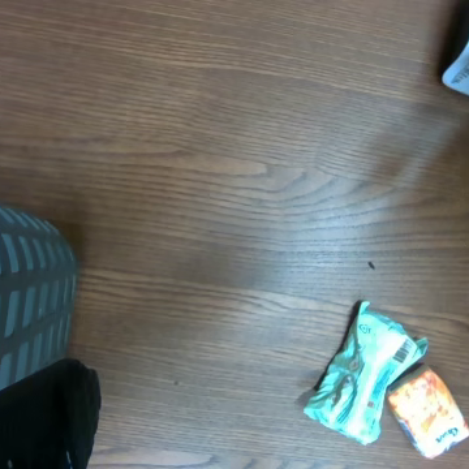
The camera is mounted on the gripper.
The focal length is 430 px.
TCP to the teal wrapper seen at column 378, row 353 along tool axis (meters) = 0.236
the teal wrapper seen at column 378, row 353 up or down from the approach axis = down
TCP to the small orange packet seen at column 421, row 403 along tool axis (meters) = 0.220
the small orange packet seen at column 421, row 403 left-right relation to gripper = right
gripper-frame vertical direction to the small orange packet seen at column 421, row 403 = down
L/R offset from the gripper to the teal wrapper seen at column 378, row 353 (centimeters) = 7.7 to the right
